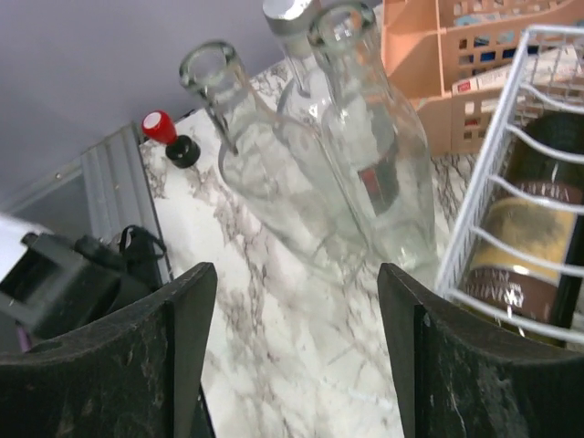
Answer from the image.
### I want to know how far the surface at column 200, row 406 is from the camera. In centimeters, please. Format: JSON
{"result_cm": 38.1}

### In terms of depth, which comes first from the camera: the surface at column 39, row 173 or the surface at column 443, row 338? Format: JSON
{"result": "surface at column 443, row 338"}

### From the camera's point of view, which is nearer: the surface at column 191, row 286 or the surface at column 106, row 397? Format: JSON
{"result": "surface at column 106, row 397"}

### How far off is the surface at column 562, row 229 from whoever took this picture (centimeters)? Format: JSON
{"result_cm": 26.2}

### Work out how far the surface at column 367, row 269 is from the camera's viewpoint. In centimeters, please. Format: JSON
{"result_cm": 38.2}

